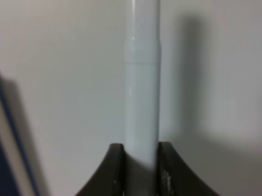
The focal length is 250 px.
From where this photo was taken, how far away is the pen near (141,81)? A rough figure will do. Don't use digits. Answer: four inches
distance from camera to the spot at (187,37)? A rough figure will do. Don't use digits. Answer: six inches
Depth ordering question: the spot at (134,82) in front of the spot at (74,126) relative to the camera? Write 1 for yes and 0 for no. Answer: 1
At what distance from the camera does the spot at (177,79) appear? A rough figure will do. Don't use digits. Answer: six inches
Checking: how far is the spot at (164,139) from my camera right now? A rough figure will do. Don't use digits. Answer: seven inches
